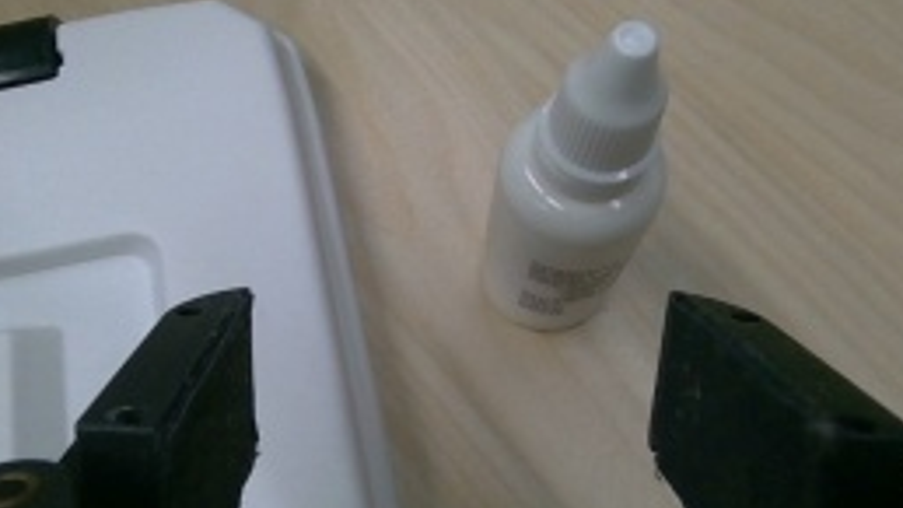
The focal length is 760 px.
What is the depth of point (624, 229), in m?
0.134
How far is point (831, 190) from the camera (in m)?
0.191
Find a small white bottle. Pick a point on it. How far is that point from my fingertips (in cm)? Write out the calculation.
Where the fingertips would meet: at (440, 331), depth ≈ 11.2 cm
Small white bottle: at (579, 183), depth ≈ 12.7 cm
Forward = object depth − fingertip depth = 12.7 − 11.2 = 1.5 cm
Right of the fingertips ≈ 2.4 cm
Down from the fingertips ≈ -2.4 cm
Distance = √(forward² + right² + down²) = √(1.5² + 2.4² + (-2.4)²) = 3.7 cm
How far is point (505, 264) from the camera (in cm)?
16.0
